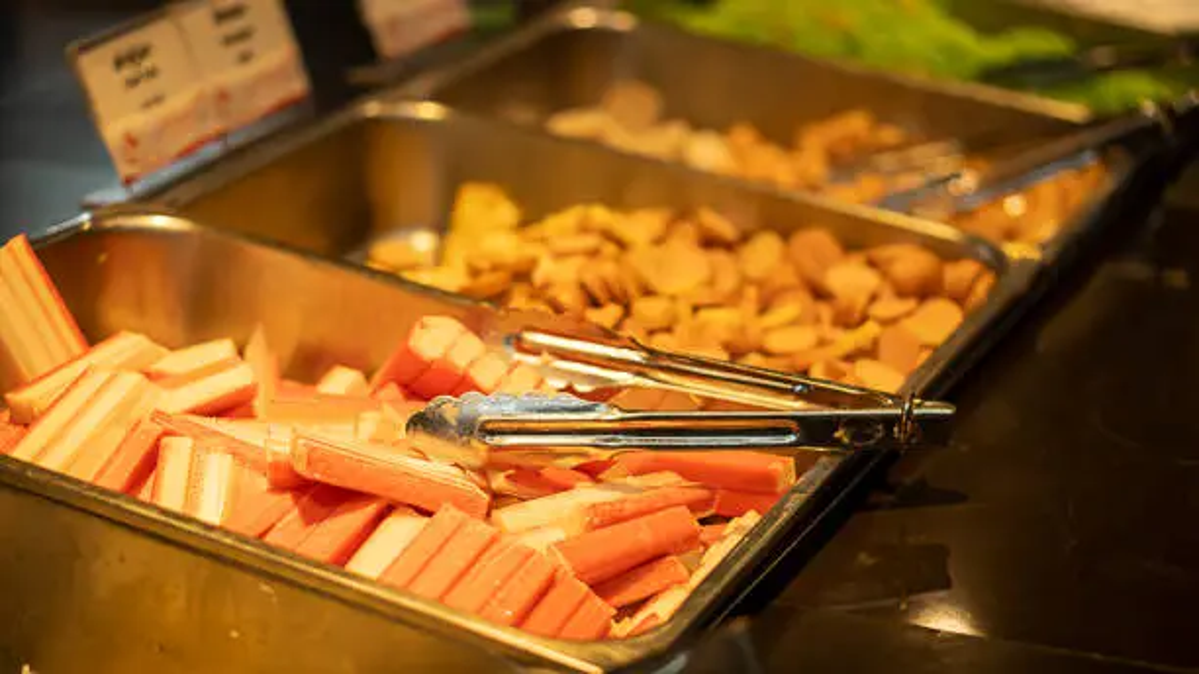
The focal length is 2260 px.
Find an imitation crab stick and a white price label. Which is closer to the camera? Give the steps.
Imitation crab stick: pixel (386, 475), depth ≈ 69.6 cm
White price label: pixel (145, 96), depth ≈ 87.6 cm
Compare the depths: 69.6 < 87.6
Answer: imitation crab stick
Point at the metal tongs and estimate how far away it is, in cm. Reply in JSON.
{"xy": [671, 428], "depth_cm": 70.9}
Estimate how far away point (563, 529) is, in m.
0.70
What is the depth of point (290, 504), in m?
0.71
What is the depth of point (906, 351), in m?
0.85
